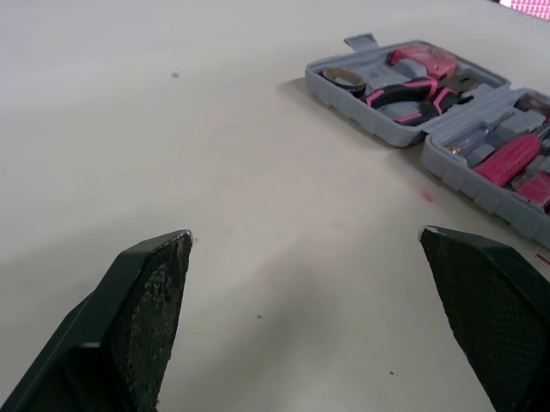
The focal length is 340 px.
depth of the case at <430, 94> I'd estimate 304 mm.
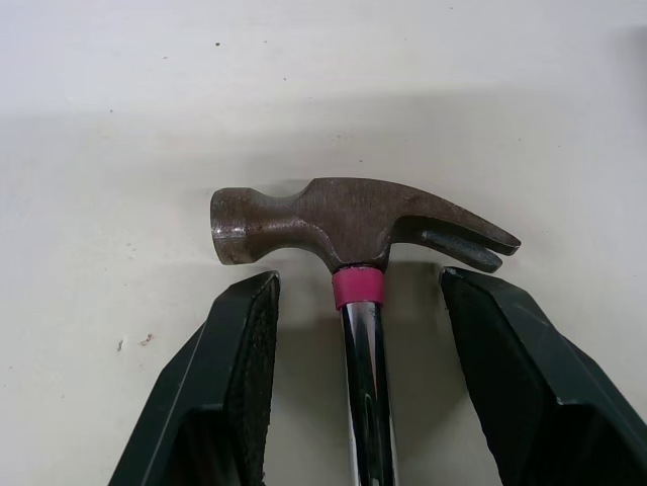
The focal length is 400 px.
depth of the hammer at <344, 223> I'd estimate 93 mm.
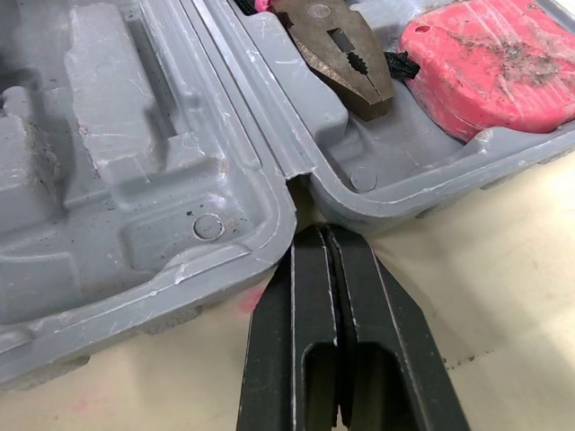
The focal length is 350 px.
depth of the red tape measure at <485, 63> I'd estimate 105 mm.
